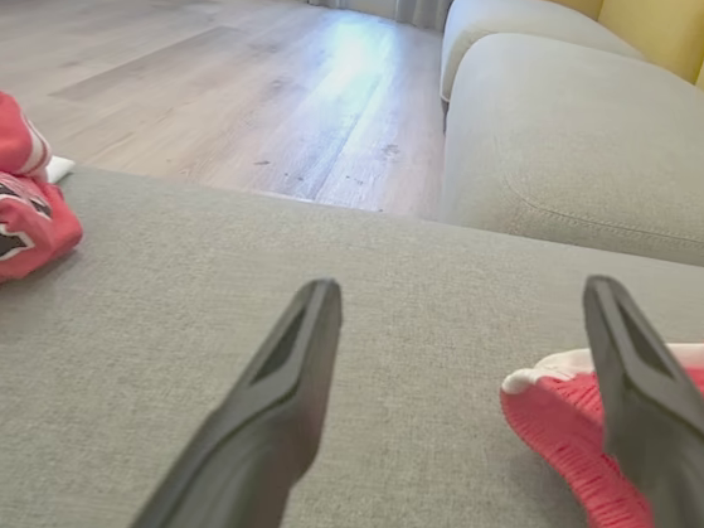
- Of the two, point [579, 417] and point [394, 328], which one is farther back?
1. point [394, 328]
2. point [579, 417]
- 1
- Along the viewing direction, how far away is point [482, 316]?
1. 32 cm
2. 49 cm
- 1
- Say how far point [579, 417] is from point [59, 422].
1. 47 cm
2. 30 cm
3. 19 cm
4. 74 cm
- 3
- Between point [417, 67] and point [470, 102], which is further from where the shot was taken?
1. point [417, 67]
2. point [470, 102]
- 1
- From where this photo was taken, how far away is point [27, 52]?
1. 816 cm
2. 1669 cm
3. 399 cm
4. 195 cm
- 4
